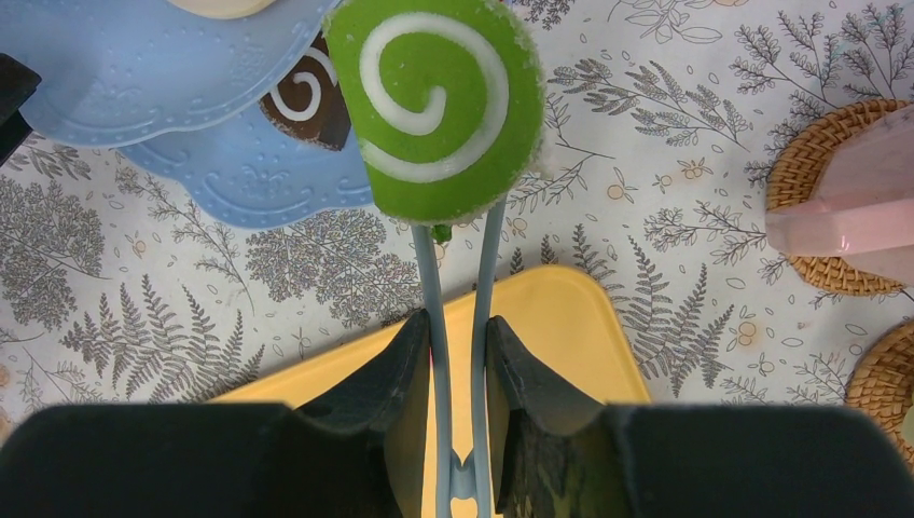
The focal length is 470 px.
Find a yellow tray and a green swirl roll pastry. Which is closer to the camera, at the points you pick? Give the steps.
Yellow tray: pixel (550, 301), depth ≈ 26.9 cm
Green swirl roll pastry: pixel (435, 62), depth ≈ 10.5 cm
Depths: 10.5 < 26.9
Closer to the camera: green swirl roll pastry
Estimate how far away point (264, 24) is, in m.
0.166
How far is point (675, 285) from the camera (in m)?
0.262
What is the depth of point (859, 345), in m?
0.251
